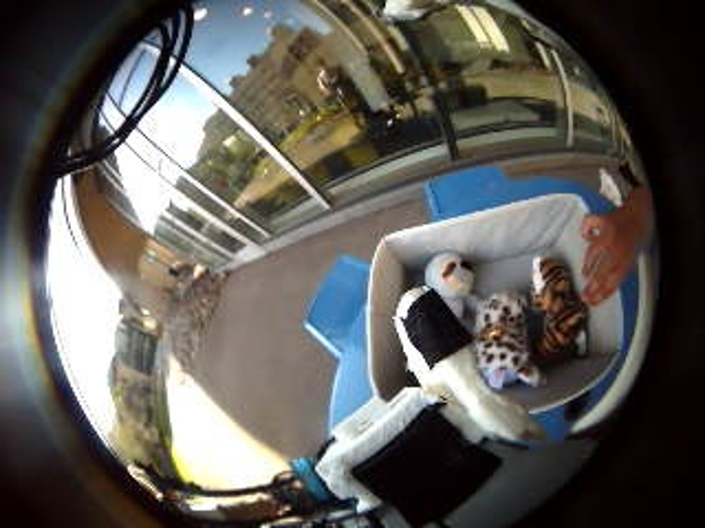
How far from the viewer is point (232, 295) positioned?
266.4 cm

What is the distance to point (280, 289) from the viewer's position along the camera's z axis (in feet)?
6.27

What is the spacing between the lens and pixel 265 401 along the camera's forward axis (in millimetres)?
1272

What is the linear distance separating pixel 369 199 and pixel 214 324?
3.67 meters

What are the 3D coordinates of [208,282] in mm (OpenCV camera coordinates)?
(-3953, 634, 3766)

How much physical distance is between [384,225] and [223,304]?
3.32 meters

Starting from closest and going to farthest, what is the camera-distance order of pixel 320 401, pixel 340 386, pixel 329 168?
1. pixel 340 386
2. pixel 320 401
3. pixel 329 168

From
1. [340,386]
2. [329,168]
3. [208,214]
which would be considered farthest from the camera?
[208,214]

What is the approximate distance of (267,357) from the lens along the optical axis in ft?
5.02

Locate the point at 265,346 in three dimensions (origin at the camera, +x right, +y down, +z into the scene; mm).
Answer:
(-940, 972, 1622)

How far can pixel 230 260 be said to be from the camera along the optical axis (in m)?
2.93

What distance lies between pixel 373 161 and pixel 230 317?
3.09m

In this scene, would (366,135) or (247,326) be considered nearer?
(366,135)

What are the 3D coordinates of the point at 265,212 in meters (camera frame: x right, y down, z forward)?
(-1.070, -0.613, 1.954)

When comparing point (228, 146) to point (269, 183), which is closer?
point (228, 146)

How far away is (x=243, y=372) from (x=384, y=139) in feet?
9.76

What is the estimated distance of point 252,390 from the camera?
1.43 meters

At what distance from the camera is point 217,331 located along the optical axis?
248.6 cm

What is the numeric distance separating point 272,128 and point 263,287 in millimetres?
1917

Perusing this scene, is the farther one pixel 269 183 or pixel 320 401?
pixel 269 183

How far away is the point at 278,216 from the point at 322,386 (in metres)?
1.92

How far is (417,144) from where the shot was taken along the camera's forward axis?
1176 mm

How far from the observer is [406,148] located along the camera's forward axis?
1.23m
